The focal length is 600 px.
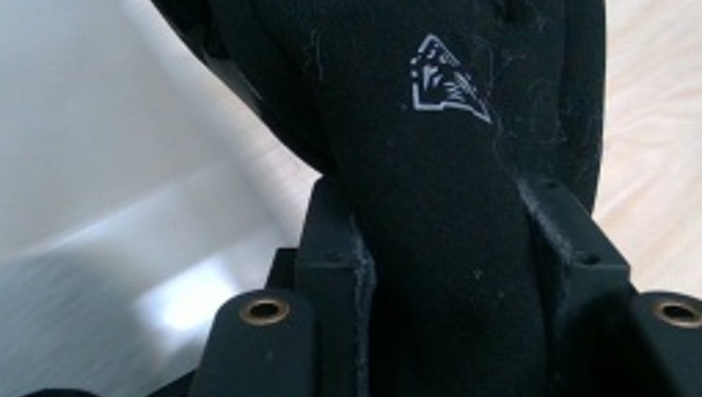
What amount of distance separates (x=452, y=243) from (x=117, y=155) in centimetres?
23.1

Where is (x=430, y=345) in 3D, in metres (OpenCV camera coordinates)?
(0.011, 0.020, 0.081)

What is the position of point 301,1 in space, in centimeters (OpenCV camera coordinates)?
(-0.8, -3.0, 9.1)

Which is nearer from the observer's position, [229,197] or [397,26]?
[397,26]

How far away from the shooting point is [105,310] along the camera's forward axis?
288 millimetres

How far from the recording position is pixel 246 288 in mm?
298

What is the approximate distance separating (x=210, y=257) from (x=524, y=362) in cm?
24.3

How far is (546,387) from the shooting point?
7.9cm

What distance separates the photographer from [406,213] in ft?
0.270

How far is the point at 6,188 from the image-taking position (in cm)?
25.4

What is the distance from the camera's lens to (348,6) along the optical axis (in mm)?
90

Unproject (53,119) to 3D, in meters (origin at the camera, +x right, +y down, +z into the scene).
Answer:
(-0.116, -0.031, 0.238)

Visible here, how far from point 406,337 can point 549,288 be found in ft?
0.068

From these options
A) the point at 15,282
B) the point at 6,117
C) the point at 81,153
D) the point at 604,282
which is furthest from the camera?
the point at 15,282

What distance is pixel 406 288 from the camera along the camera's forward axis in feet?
0.269

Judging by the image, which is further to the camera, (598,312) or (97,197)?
(97,197)

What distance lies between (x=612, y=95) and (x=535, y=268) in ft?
1.117

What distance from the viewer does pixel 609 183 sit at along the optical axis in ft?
1.145

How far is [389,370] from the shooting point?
8.4cm

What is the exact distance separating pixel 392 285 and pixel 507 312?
0.016m

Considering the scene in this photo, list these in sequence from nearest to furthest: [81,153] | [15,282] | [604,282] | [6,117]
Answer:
[604,282]
[6,117]
[81,153]
[15,282]

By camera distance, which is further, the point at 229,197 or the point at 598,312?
the point at 229,197
